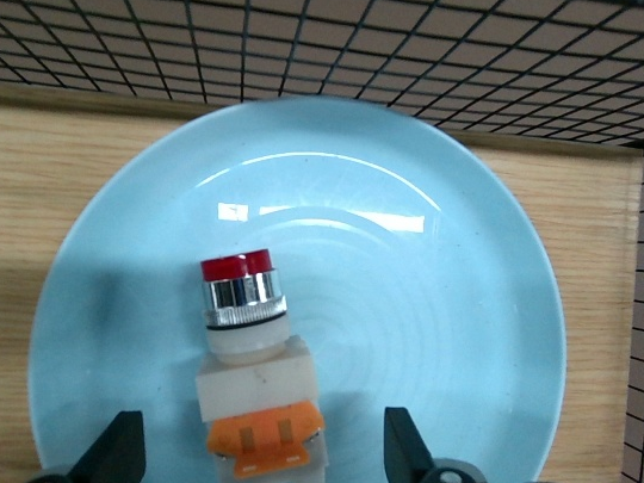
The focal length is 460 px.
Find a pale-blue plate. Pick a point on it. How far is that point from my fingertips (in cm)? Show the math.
Where the fingertips would meet: pixel (265, 424), depth ≈ 16.4 cm
Pale-blue plate: pixel (423, 292), depth ≈ 17.8 cm
Ahead = object depth − fingertip depth = 17.8 − 16.4 = 1.4 cm
Right of the fingertips ≈ 6.0 cm
Down from the fingertips ≈ -4.6 cm
Distance = √(ahead² + right² + down²) = √(1.4² + 6.0² + (-4.6)²) = 7.7 cm
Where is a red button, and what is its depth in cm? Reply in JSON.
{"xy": [255, 398], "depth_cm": 14.6}
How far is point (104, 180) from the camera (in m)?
0.166
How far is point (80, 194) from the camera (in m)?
0.165
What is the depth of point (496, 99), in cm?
15.6
